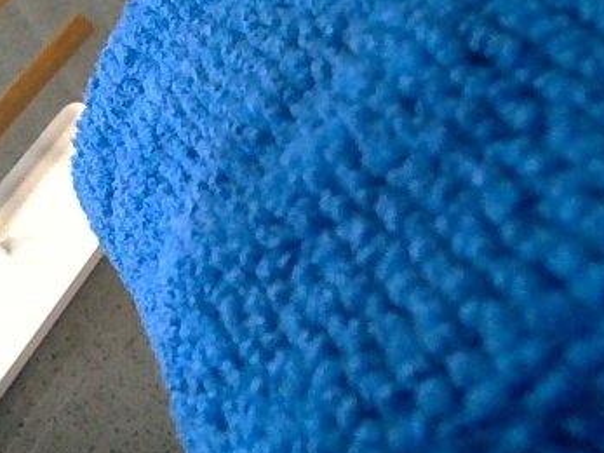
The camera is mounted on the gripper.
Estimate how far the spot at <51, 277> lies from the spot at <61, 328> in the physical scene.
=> Roughly 3.4 centimetres.
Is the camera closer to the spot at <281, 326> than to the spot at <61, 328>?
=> Yes.
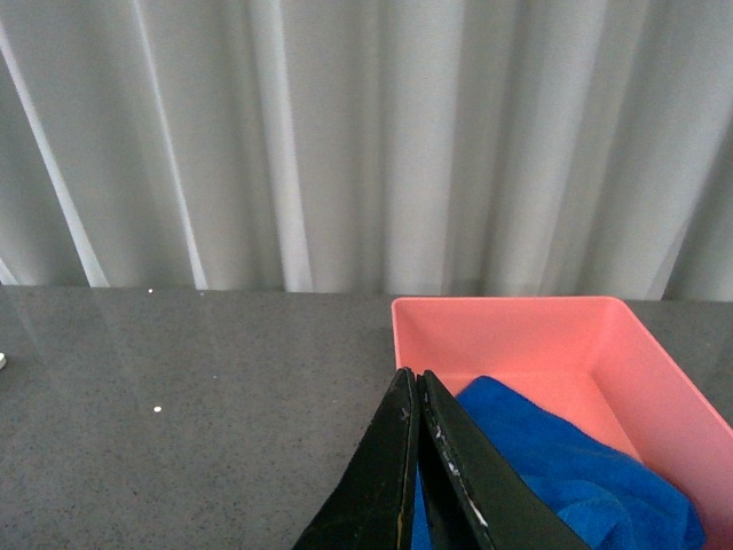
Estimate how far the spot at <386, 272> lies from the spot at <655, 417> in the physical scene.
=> Roughly 39.5 centimetres.
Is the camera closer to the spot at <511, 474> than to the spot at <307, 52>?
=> Yes.
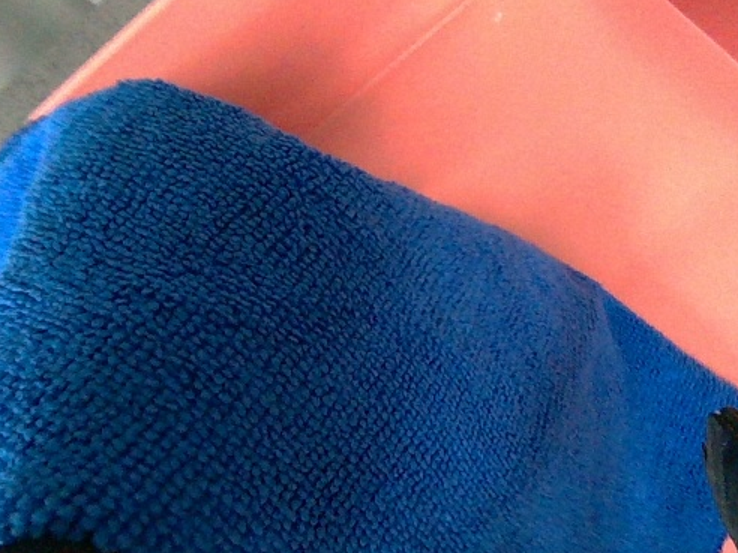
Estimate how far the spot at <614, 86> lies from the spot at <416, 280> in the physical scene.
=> Roughly 19.4 centimetres.
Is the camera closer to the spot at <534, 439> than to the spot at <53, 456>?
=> No.
